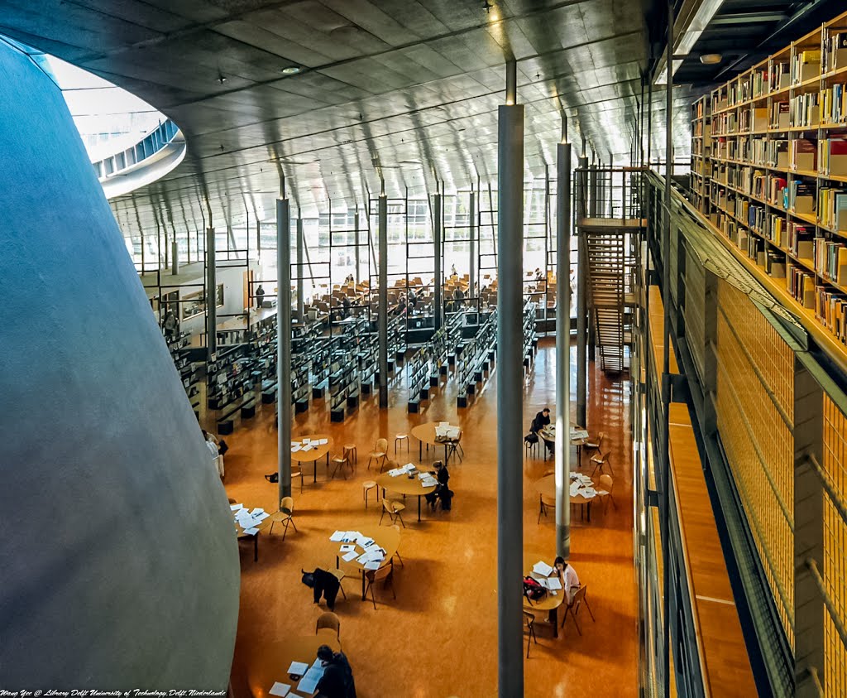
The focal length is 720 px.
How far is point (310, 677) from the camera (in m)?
4.980
